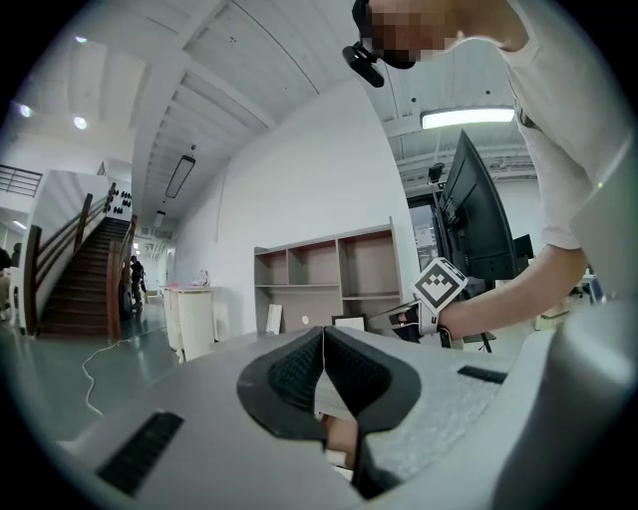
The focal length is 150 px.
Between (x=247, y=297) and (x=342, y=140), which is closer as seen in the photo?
(x=342, y=140)

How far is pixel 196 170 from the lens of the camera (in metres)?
1.894

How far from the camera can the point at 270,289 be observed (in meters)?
1.052

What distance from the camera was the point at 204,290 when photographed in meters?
1.032

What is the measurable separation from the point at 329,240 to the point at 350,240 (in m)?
0.106

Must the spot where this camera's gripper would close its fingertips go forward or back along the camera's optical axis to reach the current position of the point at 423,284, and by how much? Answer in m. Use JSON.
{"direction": "forward", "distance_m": 0.102}

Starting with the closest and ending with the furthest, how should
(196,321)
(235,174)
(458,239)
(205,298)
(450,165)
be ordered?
(458,239)
(196,321)
(205,298)
(235,174)
(450,165)

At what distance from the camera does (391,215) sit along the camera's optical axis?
70.8 centimetres

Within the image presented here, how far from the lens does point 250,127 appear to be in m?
1.446

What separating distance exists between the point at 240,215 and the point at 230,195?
465mm

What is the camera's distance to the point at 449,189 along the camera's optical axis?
823 mm

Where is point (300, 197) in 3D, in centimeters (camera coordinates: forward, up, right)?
(101.8, 39.1, -13.7)

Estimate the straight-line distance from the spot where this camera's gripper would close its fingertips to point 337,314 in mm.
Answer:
742

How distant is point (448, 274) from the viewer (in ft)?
0.626

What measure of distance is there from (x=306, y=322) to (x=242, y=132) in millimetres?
2260

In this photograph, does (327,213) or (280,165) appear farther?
(280,165)

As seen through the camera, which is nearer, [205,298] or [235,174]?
[205,298]

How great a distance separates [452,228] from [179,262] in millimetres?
4532

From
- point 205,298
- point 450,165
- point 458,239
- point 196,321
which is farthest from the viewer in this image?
point 450,165

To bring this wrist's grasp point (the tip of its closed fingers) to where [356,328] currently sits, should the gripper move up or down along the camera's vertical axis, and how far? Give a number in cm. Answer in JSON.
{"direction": "down", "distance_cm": 27.4}

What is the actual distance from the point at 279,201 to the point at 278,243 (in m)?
0.338

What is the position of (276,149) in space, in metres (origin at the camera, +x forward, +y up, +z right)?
(1.263, 1.004, -0.420)

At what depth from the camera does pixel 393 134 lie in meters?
1.467

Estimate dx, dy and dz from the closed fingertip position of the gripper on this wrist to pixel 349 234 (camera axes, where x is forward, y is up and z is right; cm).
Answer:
(57.4, 13.9, 12.8)

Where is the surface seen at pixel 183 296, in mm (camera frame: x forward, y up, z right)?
(937, -347, -1088)

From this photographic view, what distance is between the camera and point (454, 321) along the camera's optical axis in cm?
17.1

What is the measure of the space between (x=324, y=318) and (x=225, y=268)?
122.1cm
